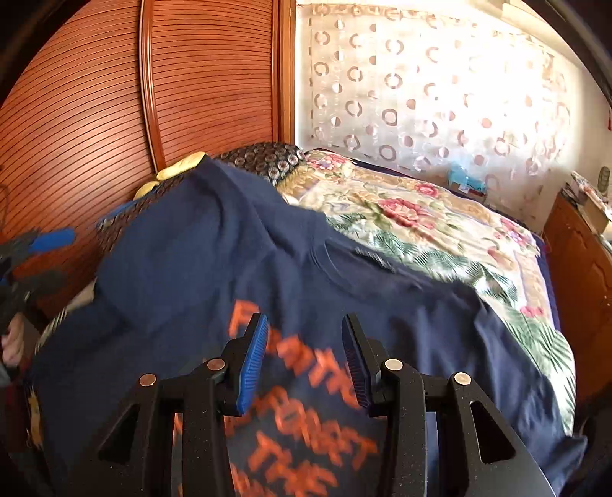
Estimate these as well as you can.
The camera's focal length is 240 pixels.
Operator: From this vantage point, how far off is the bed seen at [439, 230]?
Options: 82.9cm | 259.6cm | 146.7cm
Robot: 82.9cm
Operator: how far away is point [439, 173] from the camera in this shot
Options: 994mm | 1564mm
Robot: 1564mm
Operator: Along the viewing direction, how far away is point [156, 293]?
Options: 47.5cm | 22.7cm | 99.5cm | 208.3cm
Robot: 22.7cm
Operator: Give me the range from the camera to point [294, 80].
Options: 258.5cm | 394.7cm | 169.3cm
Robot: 169.3cm
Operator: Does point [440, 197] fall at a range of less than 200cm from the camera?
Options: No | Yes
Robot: Yes
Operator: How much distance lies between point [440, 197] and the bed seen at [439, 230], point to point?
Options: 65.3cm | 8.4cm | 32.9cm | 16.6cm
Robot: 32.9cm
